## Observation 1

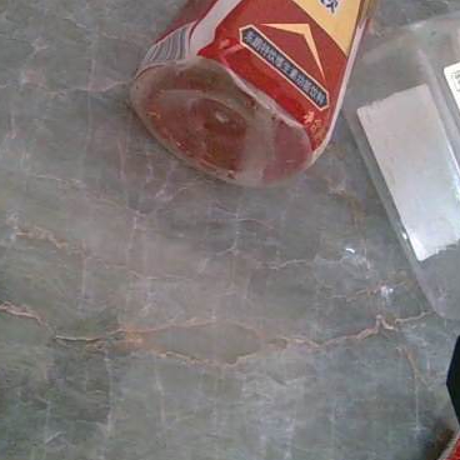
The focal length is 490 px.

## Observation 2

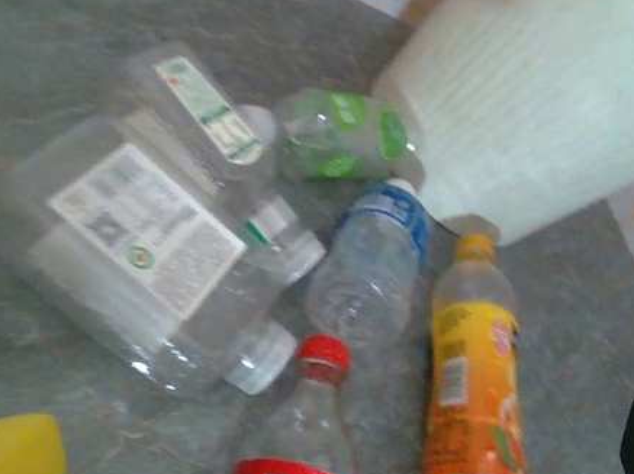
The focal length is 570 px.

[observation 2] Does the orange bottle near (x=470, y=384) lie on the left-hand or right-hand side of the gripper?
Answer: right
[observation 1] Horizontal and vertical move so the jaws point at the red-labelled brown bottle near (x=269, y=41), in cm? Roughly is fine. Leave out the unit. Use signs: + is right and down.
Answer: 2, -4
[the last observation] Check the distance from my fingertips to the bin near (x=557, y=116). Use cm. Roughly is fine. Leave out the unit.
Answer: 37
